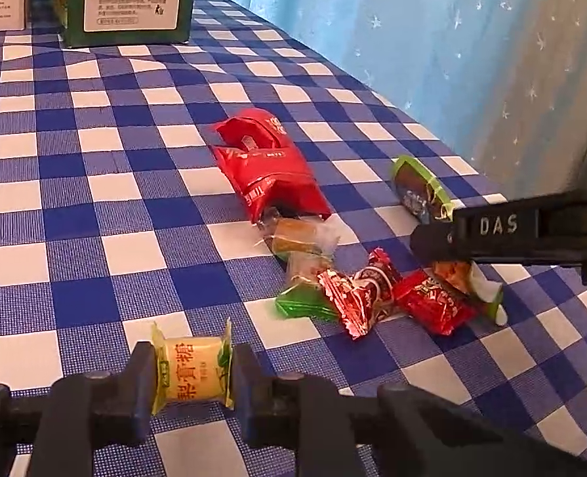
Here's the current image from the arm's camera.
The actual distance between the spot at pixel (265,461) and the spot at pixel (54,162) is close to 210mm.
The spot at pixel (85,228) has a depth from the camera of 231mm.
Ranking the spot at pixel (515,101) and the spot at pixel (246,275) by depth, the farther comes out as the spot at pixel (515,101).
